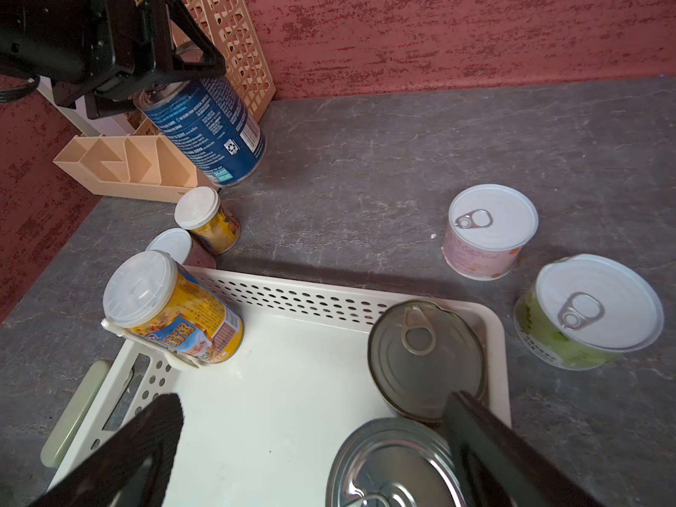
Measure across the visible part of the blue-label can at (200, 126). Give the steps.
Physical size ≈ 7.7 cm
Edges: (179, 148), (235, 92)
Apparent size = √((235 - 179)² + (148 - 92)²) = 79 px
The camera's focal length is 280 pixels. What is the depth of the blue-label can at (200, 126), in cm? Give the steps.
Distance = focal length × physical size / apparent size = 280 × 7.7 / 79 = 27.3 cm
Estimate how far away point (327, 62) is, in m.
0.55
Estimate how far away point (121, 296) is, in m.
0.24
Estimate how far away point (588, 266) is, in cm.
23.3
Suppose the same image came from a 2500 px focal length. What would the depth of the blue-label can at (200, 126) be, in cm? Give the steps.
Distance = focal length × physical size / apparent size = 2500 × 7.7 / 79 = 243.7 cm
